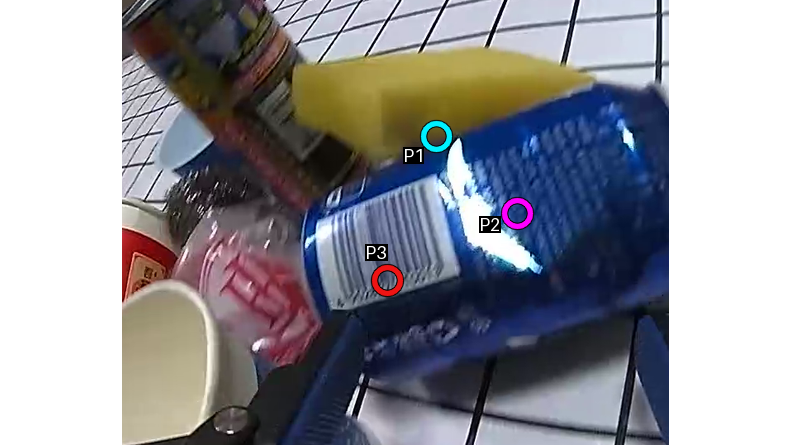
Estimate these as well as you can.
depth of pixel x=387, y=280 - 12.8 cm
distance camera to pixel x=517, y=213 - 11.9 cm
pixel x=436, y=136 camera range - 14.5 cm
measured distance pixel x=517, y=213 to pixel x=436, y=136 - 3.9 cm
